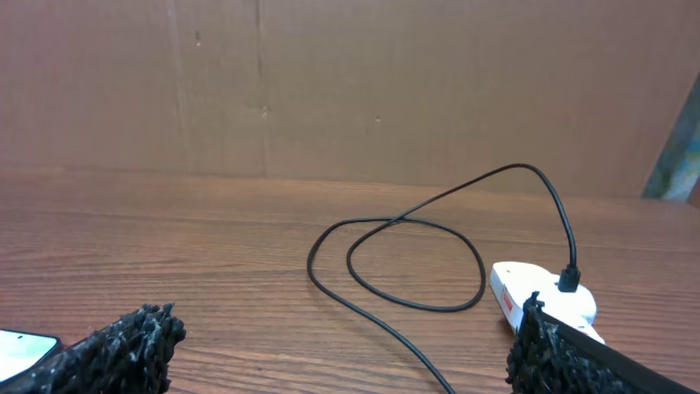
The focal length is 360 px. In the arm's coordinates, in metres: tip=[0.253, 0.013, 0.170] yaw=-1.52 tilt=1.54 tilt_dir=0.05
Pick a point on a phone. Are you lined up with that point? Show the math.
Phone: at (23, 348)
Where the gripper would land if it went straight down: below the picture
Gap right in the picture ≈ -0.260 m
Gap up in the picture ≈ 0.131 m
Picture right, in the arm's axes = (cos(yaw), sin(yaw)) = (cos(-1.52), sin(-1.52)) = (0.051, -0.999)
Picture up, in the arm's axes = (-sin(yaw), cos(yaw)) = (0.999, 0.051)
Move = gap right × picture right + gap up × picture up = -0.260 × (0.051, -0.999) + 0.131 × (0.999, 0.051) = (0.118, 0.266) m
New position = tip + move = (0.253, 0.013) + (0.118, 0.266) = (0.371, 0.279) m
Length of the move = √(0.118² + 0.266²) = 0.291 m
Lined up (within 0.02 m)? 0.291 ≥ 0.02, so no
